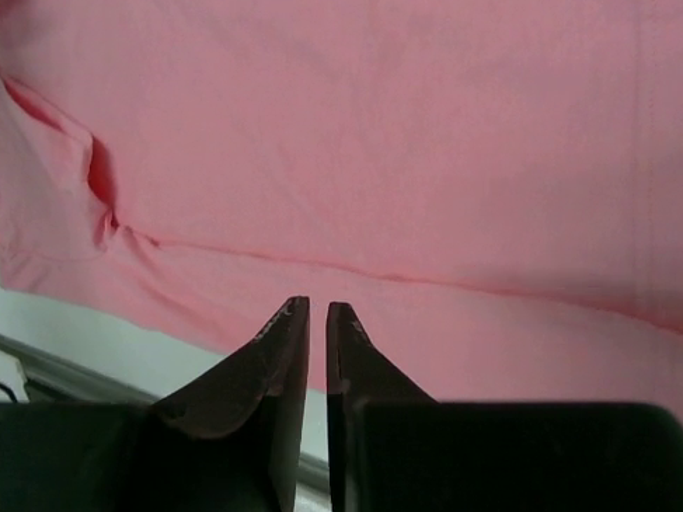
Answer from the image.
is the spot at x=23, y=108 closer than 20 cm to the camera
(yes/no)
Answer:
No.
Estimate the distance from the camera to the spot at x=389, y=174. Give it in cm.
Answer:
About 26.0 cm.
How far is the spot at x=176, y=348 beyond the spot at x=201, y=403 as seen from the camera in cm?
Answer:
About 36.4 cm.
Say the depth of the shirt at x=383, y=103. Give it in cm.
Answer:
About 24.7 cm.
the depth at the spot at x=403, y=226 in cm?
Answer:
About 26.6 cm.
Which sits further from the lens, the spot at x=411, y=131 or the spot at x=115, y=234?
Answer:
The spot at x=115, y=234.
What's the straight distance from the shirt at x=383, y=103 over to the spot at x=115, y=234 in cm?
Answer:
About 26.0 cm.
